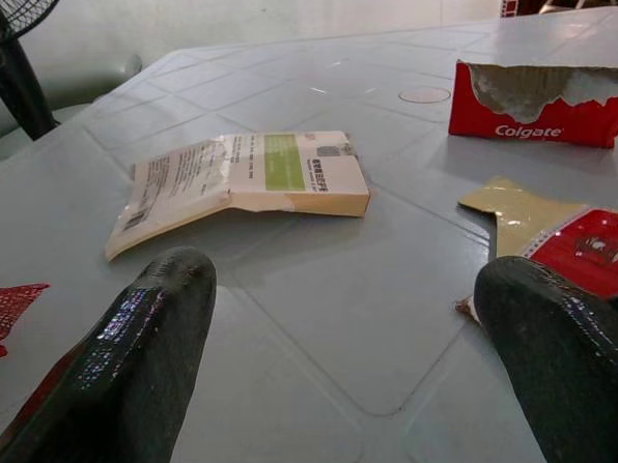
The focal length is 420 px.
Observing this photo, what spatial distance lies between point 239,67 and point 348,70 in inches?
6.80

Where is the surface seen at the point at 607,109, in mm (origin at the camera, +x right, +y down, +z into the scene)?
(190, -78, 262)

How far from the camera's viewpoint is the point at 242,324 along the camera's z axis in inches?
7.08

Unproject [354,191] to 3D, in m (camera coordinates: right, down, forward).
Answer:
(0.025, -0.023, 0.235)

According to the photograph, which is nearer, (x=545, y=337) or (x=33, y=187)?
(x=545, y=337)

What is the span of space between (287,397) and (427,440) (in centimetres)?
4.9

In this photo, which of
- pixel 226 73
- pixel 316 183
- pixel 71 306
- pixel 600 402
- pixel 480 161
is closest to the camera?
pixel 600 402

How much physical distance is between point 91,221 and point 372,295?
0.636 feet

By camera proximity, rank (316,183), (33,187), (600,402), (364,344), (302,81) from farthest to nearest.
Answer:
(302,81)
(33,187)
(316,183)
(364,344)
(600,402)

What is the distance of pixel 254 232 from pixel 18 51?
0.672 m

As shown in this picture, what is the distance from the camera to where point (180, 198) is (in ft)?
0.812

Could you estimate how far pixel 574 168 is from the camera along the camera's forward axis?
26.2cm

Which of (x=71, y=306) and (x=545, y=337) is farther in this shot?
(x=71, y=306)

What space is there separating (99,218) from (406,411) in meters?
0.230

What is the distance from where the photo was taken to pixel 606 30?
580 millimetres

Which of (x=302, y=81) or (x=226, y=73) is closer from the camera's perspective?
(x=302, y=81)

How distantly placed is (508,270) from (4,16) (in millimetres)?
803

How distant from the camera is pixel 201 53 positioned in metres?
0.733

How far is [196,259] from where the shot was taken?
96 mm

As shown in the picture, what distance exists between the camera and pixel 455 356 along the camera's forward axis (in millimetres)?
153

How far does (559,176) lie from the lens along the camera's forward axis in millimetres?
255

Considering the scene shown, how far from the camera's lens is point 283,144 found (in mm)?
289

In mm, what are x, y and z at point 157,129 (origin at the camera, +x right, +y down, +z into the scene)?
(-150, -100, 417)
